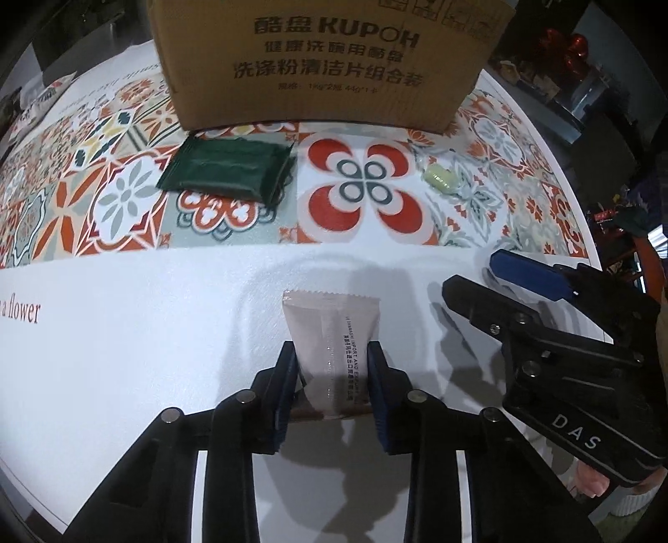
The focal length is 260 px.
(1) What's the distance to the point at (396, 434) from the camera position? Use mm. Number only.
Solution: 68
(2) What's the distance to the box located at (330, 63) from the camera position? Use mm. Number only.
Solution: 123
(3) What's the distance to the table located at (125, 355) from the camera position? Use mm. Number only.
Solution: 113
